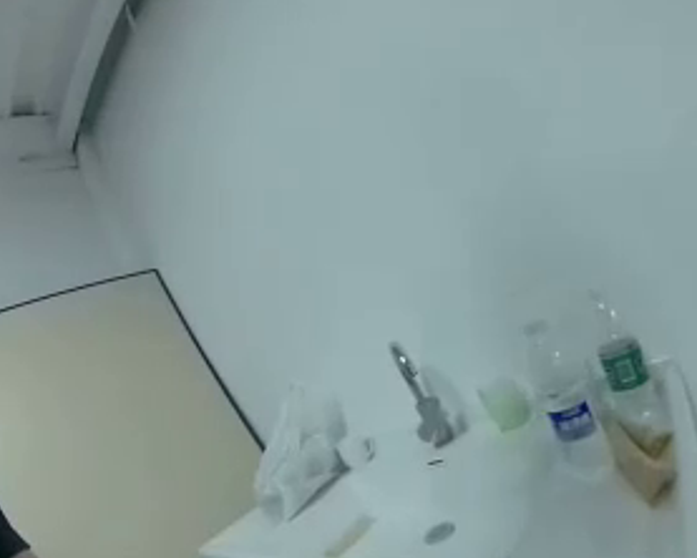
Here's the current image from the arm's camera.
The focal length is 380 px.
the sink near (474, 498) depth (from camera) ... 64.3 cm
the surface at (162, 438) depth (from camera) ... 124.3 cm
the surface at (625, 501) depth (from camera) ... 30.4 cm
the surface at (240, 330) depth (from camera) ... 133.6 cm
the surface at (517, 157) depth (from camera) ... 68.2 cm
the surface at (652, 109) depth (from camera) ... 51.6 cm
